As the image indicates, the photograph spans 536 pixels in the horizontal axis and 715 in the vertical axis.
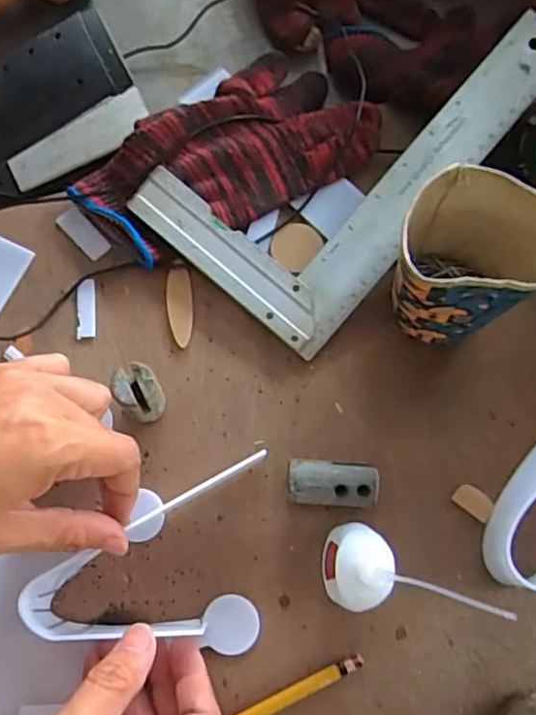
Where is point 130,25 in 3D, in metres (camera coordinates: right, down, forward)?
(-0.103, -0.245, 0.470)

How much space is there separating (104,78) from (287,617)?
0.328 m

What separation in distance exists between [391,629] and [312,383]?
15.0 centimetres

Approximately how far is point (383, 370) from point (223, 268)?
0.118m

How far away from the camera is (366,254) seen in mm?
382

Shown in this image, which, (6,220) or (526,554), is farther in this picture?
(6,220)

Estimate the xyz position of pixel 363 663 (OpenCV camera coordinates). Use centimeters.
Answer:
(5.3, 17.0, 32.8)

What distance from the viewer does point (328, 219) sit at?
40.5 cm

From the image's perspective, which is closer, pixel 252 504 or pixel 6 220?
pixel 252 504

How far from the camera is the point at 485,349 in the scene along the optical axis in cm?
38.2

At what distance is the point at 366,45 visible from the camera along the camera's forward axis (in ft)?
1.453

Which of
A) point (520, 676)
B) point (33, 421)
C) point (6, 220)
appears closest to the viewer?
point (33, 421)

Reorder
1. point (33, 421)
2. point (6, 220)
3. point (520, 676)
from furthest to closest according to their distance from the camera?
point (6, 220)
point (520, 676)
point (33, 421)

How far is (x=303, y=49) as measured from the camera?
465mm

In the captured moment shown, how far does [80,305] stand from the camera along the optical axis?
387 millimetres

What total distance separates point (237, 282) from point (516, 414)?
0.622ft

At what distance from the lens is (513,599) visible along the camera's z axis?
0.342 meters

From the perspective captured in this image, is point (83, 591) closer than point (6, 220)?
Yes

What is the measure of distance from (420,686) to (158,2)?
504 mm

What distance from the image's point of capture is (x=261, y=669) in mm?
329

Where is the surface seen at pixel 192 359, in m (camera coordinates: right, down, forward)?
(-0.047, 0.002, 0.380)

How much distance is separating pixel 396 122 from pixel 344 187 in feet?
0.200

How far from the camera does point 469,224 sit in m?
0.351
